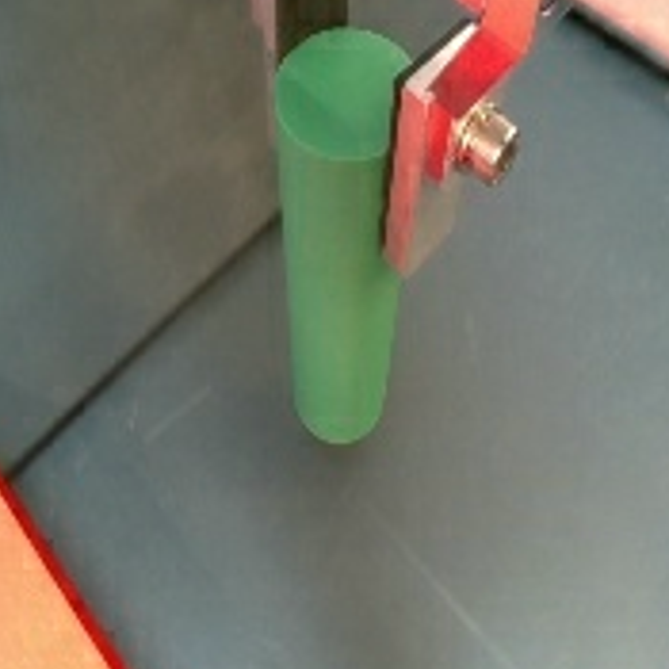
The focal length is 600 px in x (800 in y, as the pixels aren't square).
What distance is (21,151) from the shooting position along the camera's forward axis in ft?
0.69

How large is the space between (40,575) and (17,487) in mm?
73

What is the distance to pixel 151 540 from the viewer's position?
21.7 cm

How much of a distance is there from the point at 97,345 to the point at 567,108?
0.831 feet

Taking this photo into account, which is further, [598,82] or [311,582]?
[598,82]

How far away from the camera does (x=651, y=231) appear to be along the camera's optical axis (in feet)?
0.94

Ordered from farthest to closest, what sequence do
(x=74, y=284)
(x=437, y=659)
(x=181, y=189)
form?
(x=181, y=189) > (x=74, y=284) > (x=437, y=659)

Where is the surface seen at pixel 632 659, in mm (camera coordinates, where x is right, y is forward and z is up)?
(100, 207, -82)

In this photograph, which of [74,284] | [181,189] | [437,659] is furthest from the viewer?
[181,189]

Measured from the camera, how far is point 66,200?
0.22 m

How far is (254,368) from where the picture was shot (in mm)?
248

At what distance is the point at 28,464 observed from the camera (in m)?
0.23

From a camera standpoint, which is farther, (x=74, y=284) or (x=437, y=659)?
(x=74, y=284)

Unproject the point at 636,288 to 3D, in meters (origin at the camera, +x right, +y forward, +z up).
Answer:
(0.136, 0.272, 0.016)

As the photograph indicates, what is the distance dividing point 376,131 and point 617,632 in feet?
0.53

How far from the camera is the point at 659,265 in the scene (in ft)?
0.91

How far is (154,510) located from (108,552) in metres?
0.02

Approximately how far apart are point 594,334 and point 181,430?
0.18 meters

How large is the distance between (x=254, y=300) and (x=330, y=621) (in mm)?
106

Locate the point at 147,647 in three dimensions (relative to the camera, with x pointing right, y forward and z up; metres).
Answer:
(-0.063, 0.203, -0.079)

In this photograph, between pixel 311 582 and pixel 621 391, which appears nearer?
pixel 311 582

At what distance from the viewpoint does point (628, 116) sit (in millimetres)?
319

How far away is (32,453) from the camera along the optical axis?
0.733ft
